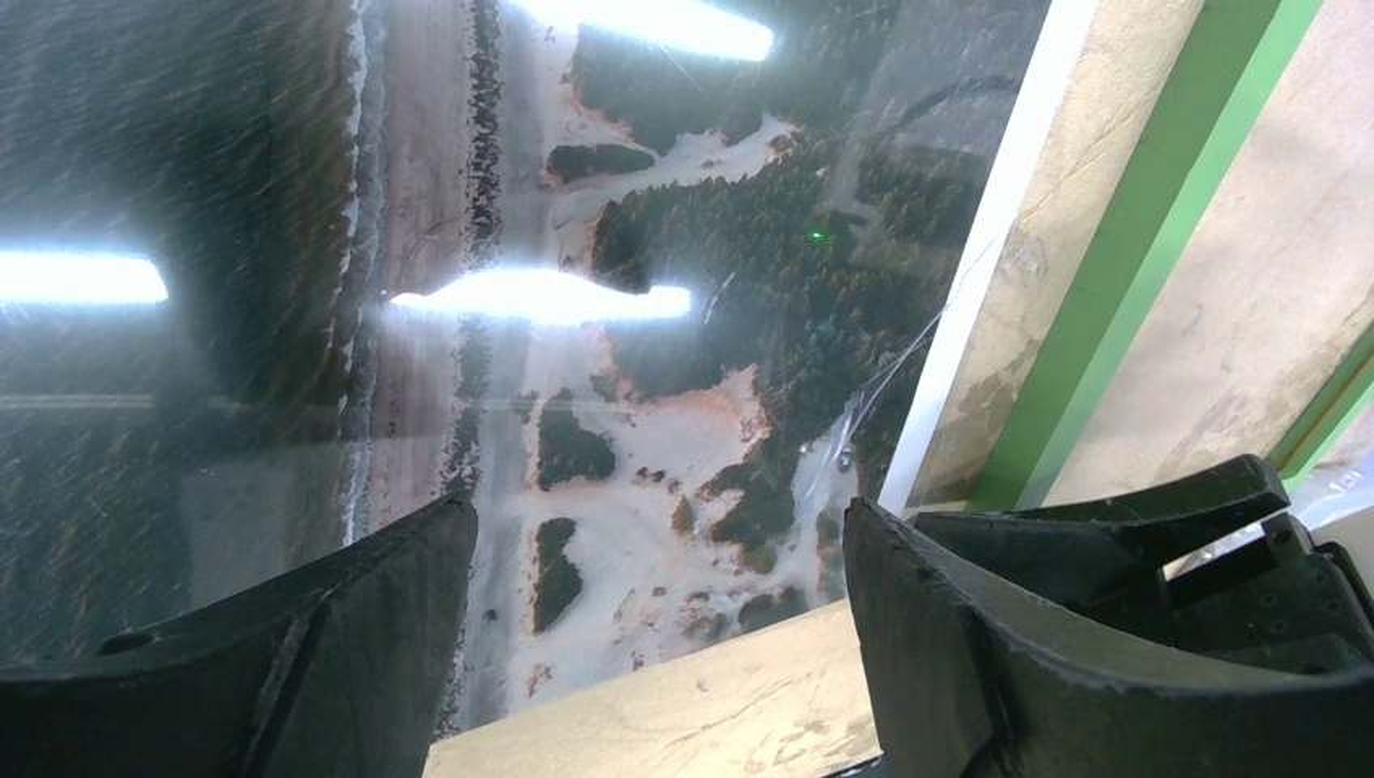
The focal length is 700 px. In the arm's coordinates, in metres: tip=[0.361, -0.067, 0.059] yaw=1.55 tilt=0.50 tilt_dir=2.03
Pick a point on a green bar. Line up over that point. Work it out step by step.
Green bar: at (1214, 52)
Going straight down, the gripper lands at: (598, 412)
Gap right in the image ~ 0.188 m
Gap up in the image ~ 0.074 m
Image right, in the arm's axes = (cos(yaw), sin(yaw)) = (cos(1.55), sin(1.55)) = (0.021, 1.000)
Image up, in the arm's axes = (-sin(yaw), cos(yaw)) = (-1.000, 0.021)
Move = gap right * image right + gap up * image up = 0.188 * (0.021, 1.000) + 0.074 * (-1.000, 0.021) = (-0.070, 0.190) m
Target = tip + move = (0.361, -0.067) + (-0.070, 0.190) = (0.291, 0.123) m
Length of the move = sqrt((-0.070)**2 + 0.190**2) = 0.202 m
Lined up to begin with (within 0.02 m)? 0.202 >= 0.02, so no
